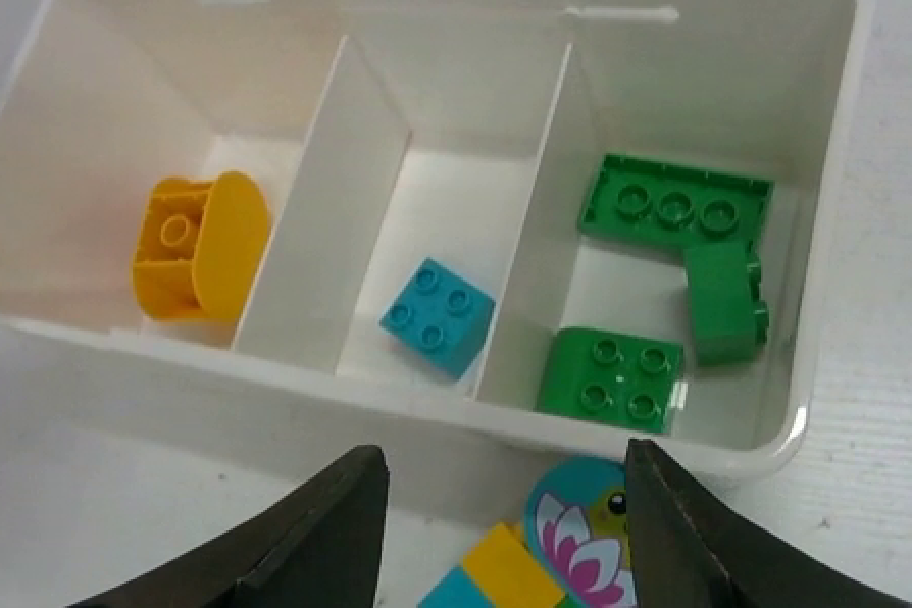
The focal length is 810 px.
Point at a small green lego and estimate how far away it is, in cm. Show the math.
Position in the image: (729, 315)
Edge pixels: (718, 242), (736, 361)
Apparent size = √((736 − 718)² + (361 − 242)²) = 120 px
True size ≈ 4.0 cm
Depth = focal length × true size / apparent size = 810 × 4.0 / 120 = 27.0 cm
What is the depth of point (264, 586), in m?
0.083
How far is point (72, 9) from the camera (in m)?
0.308
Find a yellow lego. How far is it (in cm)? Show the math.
Position in the image: (205, 233)
Edge pixels: (182, 319), (218, 177)
Apparent size = √((218 − 182)² + (319 − 177)²) = 146 px
True size ≈ 5.9 cm
Depth = focal length × true size / apparent size = 810 × 5.9 / 146 = 32.7 cm
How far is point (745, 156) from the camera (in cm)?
29.1
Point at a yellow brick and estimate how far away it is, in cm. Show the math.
Position in the image: (498, 564)
Edge pixels: (490, 599), (535, 560)
Apparent size = √((535 − 490)² + (599 − 560)²) = 60 px
True size ≈ 1.8 cm
Depth = focal length × true size / apparent size = 810 × 1.8 / 60 = 24.3 cm
